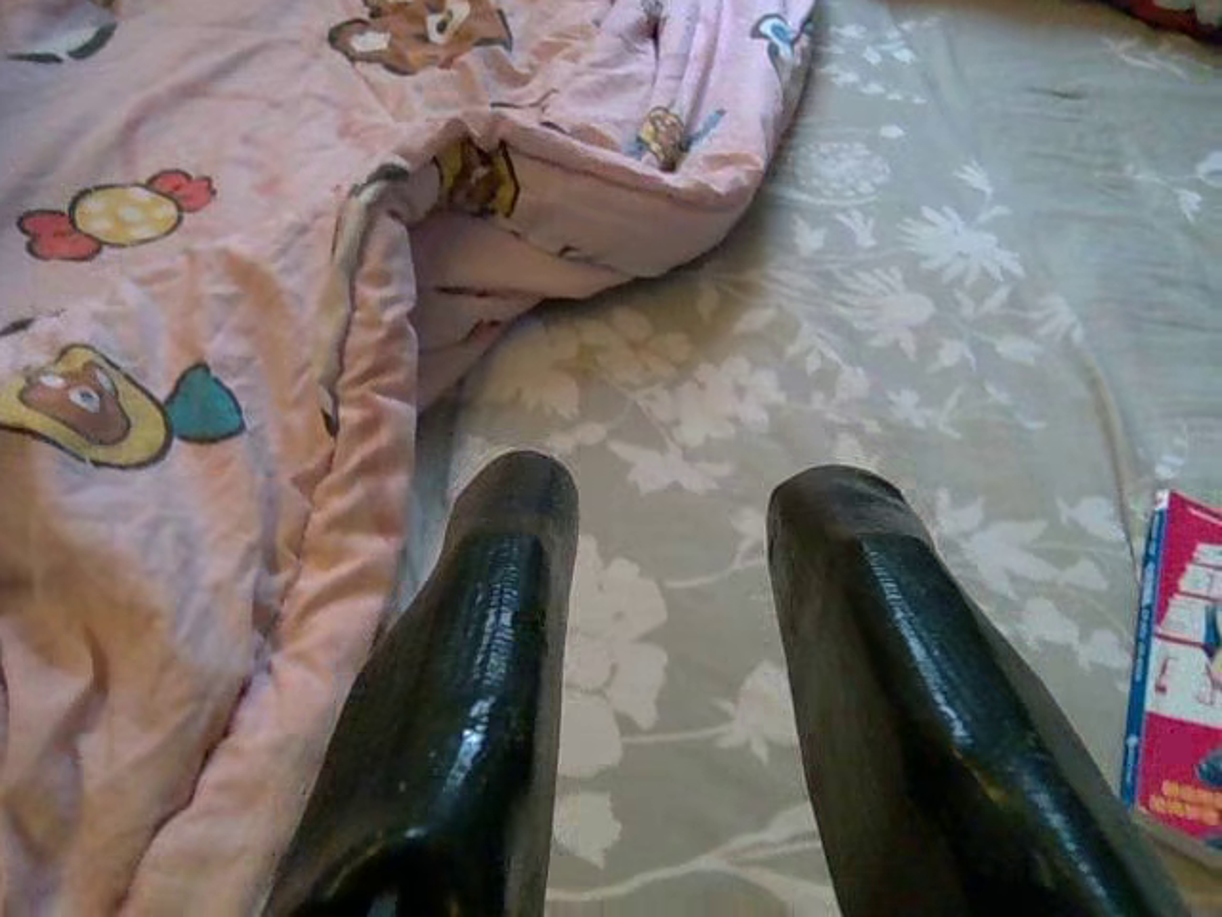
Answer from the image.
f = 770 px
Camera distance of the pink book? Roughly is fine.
about 301 mm
